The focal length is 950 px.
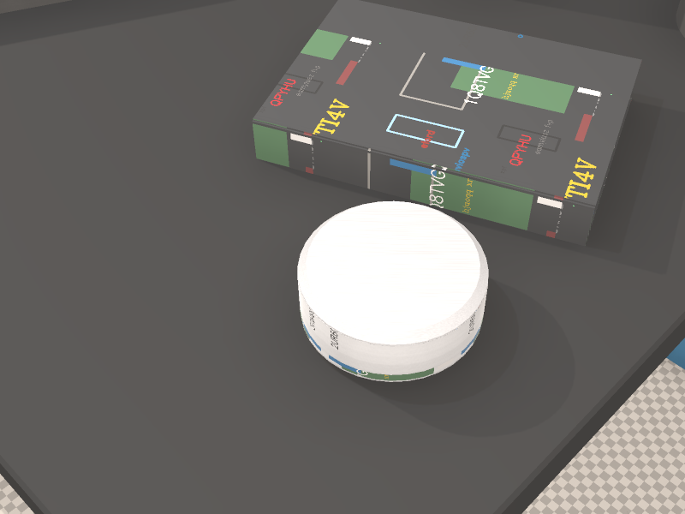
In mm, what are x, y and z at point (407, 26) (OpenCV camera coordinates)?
(38, -135, 552)

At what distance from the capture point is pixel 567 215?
461mm

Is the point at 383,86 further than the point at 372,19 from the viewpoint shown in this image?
No

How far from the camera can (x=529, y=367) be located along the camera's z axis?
1.384 ft

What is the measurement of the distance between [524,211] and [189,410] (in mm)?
190

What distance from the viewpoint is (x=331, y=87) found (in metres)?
0.515

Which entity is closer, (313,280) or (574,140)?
(313,280)

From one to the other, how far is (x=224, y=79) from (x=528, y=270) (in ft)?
0.733

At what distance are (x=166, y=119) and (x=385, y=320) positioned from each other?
215mm

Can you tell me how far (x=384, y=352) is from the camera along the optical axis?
1.305 ft

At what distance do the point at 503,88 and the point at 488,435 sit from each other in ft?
0.664

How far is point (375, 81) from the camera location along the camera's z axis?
51.7 cm

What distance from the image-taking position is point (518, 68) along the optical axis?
523 millimetres

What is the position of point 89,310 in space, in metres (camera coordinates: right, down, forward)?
(-0.120, 0.025, 0.449)

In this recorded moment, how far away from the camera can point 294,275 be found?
1.513 ft

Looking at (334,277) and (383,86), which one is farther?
(383,86)

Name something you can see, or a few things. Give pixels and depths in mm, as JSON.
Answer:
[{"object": "book", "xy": [452, 116], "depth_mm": 496}]

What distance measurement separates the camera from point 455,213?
1.599ft
